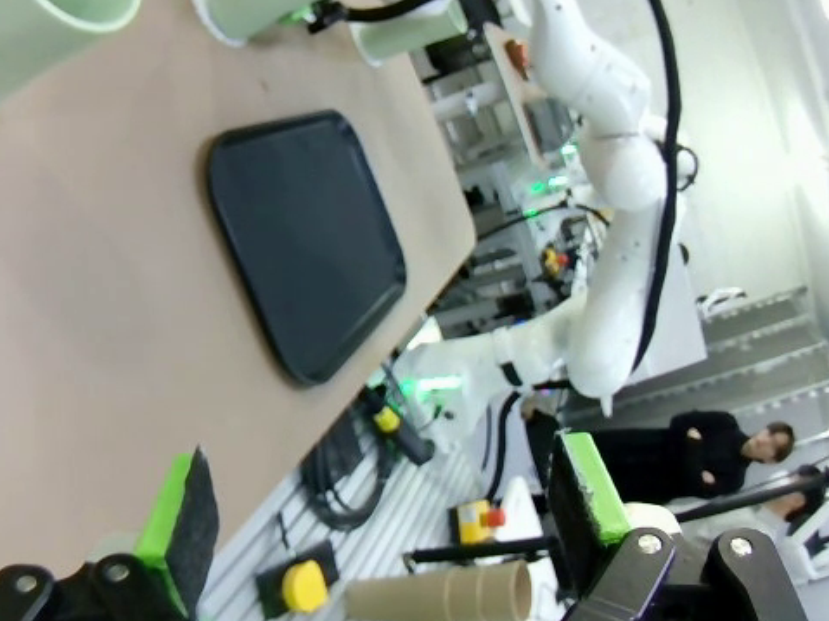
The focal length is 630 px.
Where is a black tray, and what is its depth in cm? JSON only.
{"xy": [300, 213], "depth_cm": 68.7}
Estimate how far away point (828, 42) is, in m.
2.816
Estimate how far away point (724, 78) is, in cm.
413.2
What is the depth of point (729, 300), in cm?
300.1
